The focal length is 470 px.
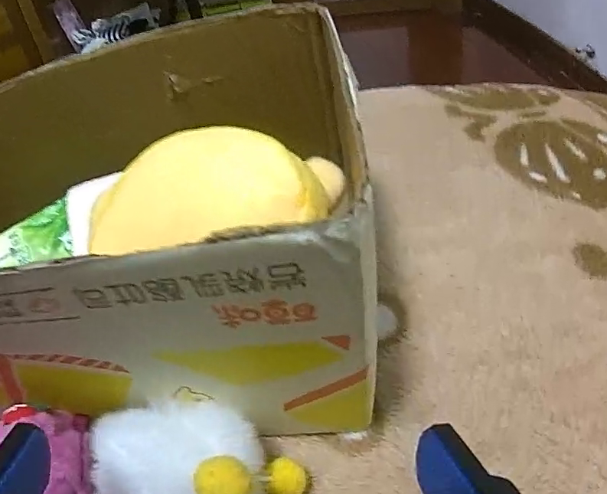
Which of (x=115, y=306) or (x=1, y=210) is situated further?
(x=1, y=210)

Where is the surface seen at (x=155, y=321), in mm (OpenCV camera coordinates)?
(-37, 19, 114)

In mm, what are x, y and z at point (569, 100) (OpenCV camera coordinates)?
(221, -123, 330)

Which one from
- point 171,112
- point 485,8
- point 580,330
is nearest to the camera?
point 580,330

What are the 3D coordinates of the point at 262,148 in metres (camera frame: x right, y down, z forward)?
(-0.012, -0.030, 0.142)

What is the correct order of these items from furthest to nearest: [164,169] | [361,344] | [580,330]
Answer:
[580,330] → [164,169] → [361,344]

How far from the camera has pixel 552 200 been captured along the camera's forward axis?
0.809 ft

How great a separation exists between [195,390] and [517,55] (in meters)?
1.752

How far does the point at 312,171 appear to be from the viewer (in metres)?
0.142

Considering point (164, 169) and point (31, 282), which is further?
point (164, 169)

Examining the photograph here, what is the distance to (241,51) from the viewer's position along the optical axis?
20.6 cm

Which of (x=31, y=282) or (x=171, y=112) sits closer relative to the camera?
(x=31, y=282)

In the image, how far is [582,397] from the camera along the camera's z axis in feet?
0.538

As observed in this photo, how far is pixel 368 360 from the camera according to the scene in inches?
5.28

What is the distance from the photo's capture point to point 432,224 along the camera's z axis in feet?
0.795

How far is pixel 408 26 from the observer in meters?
1.700

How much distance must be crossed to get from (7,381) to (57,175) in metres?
0.143

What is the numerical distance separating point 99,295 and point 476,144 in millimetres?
258

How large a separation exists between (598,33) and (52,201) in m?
1.481

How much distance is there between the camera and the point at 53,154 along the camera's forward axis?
0.237m

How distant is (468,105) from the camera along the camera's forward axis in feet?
1.071

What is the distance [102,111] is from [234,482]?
0.633ft

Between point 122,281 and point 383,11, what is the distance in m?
2.021
